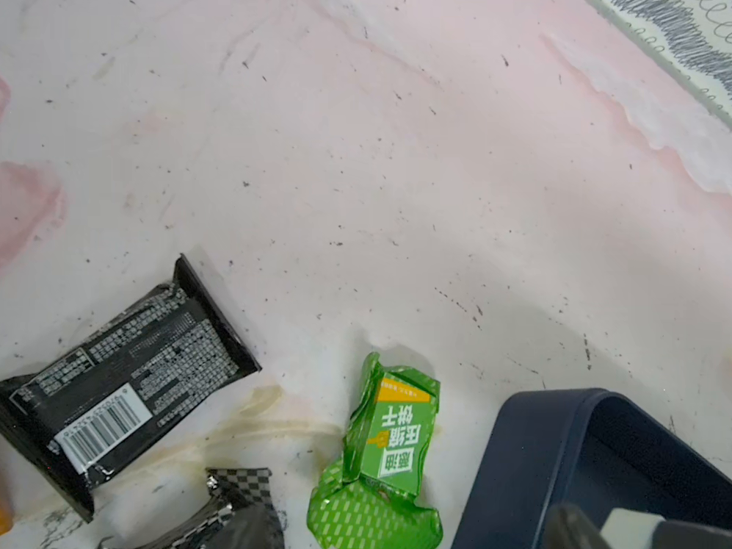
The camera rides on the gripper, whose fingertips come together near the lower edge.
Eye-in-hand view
Operator: does the green cookie packet near <369, 518> fall within 20 cm of gripper tips
Robot: Yes.
